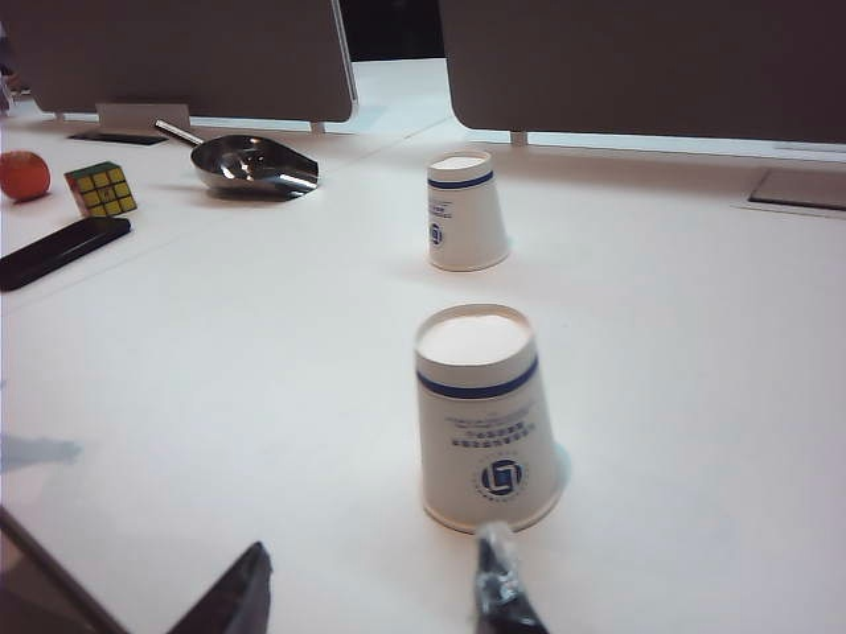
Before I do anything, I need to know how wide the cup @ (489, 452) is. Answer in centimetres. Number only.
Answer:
5.8
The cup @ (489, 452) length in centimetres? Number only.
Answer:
9.9
